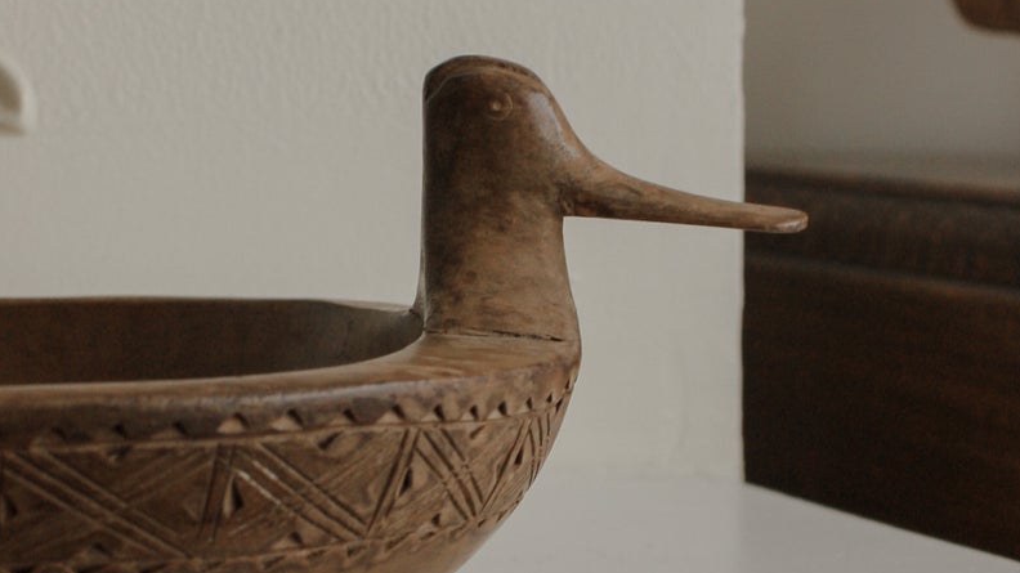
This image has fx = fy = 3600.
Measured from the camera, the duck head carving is eighty-two centimetres away.
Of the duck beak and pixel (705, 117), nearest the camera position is the duck beak.
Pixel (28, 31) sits one hundred two centimetres from the camera.
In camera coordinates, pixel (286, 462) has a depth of seventy-one centimetres.
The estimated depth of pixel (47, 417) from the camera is seventy centimetres.
